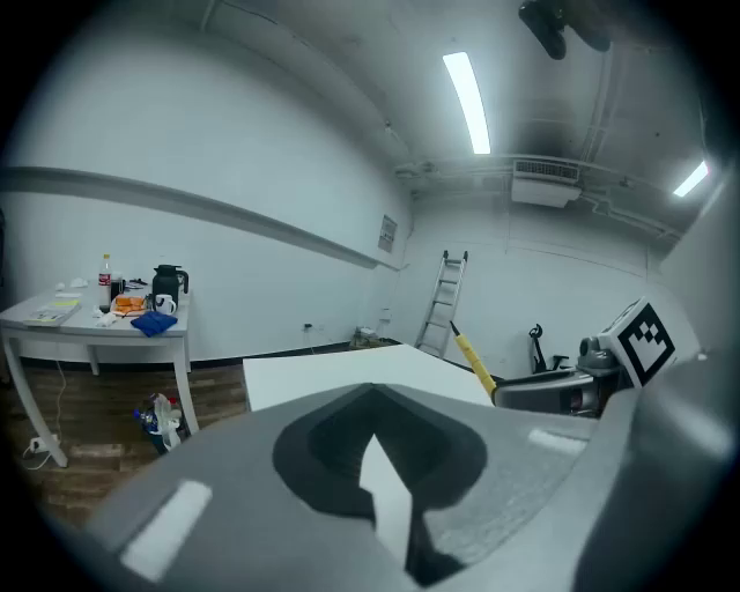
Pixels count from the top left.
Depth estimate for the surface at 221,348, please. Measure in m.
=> Approximately 1.30 m.
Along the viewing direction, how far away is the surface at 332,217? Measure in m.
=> Approximately 1.85 m.
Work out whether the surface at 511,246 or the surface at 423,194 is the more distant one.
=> The surface at 423,194.
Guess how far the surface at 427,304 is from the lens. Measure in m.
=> Approximately 2.78 m.
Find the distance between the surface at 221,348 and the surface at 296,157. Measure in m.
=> Approximately 1.95 m.
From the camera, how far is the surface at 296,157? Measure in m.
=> Approximately 1.34 m.
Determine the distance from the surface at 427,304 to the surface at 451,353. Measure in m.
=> Approximately 0.86 m.
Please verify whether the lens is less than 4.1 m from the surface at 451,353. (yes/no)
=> Yes.
